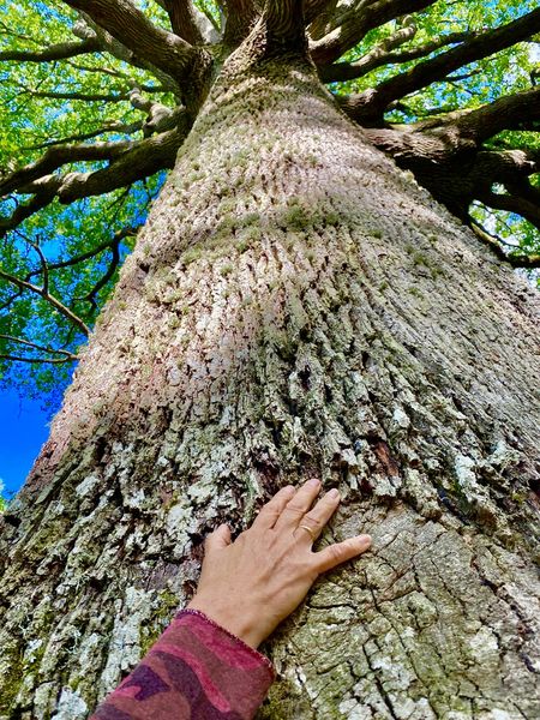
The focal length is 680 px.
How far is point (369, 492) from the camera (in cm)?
68.5
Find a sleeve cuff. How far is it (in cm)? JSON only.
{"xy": [232, 637], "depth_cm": 60.5}
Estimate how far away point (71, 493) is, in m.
0.792
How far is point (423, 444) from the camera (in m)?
0.716
